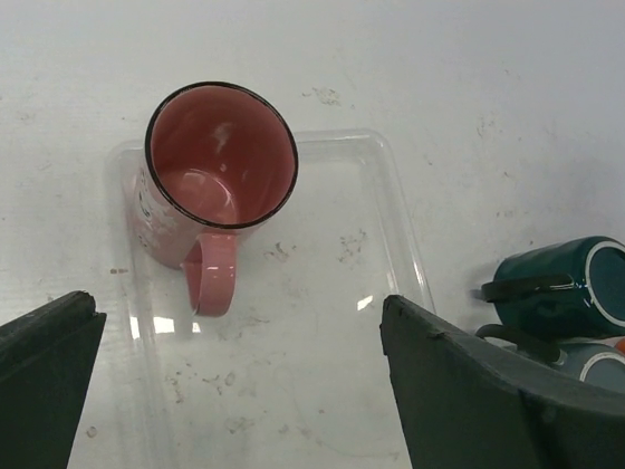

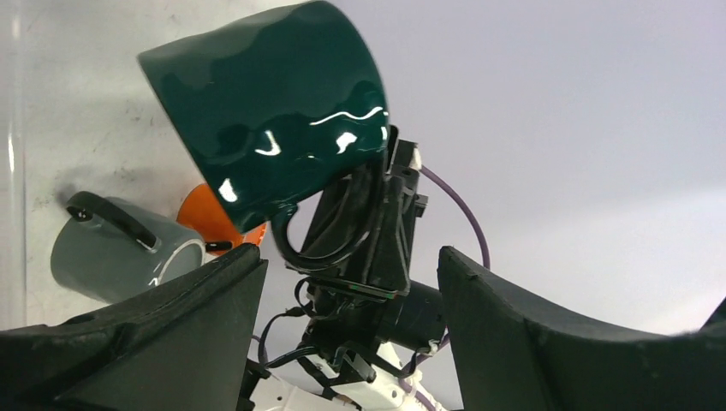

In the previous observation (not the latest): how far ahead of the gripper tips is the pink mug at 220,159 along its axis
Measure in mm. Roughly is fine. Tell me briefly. Estimated 189 mm.
